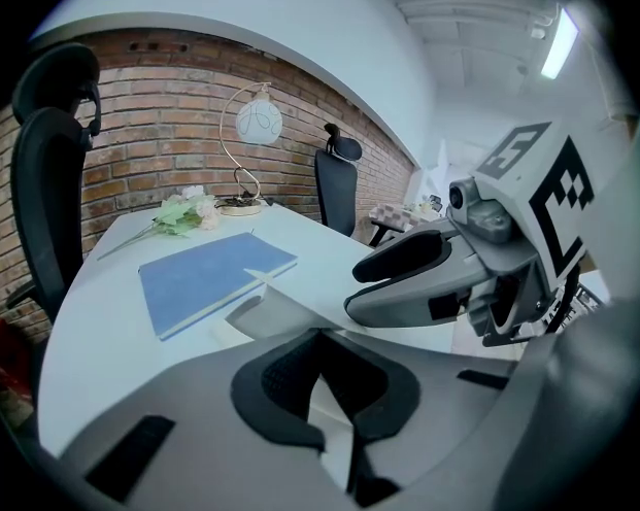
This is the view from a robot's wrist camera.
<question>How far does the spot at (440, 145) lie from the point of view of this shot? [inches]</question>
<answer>73.3 in</answer>
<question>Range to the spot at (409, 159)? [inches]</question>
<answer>75.3 in</answer>
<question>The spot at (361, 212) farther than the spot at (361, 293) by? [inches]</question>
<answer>56.3 in</answer>
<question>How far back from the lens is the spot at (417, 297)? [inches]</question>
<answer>3.1 in</answer>
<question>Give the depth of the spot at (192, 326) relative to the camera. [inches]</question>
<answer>4.8 in</answer>
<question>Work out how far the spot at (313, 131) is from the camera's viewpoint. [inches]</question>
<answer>29.1 in</answer>
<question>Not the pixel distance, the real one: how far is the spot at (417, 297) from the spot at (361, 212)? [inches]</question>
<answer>62.1 in</answer>
